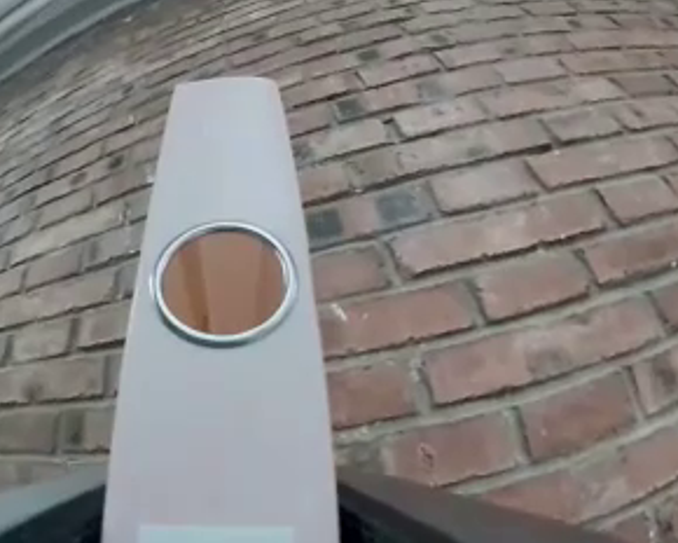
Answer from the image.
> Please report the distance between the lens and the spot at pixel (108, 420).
Roughly 28.7cm
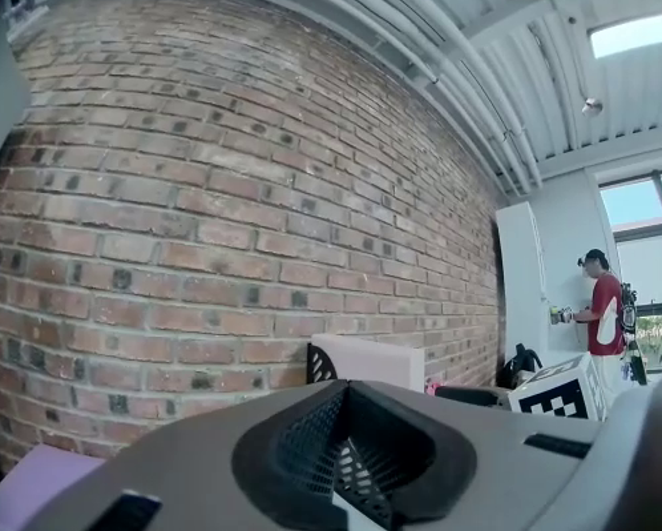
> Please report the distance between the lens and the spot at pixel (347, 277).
Roughly 53.4cm
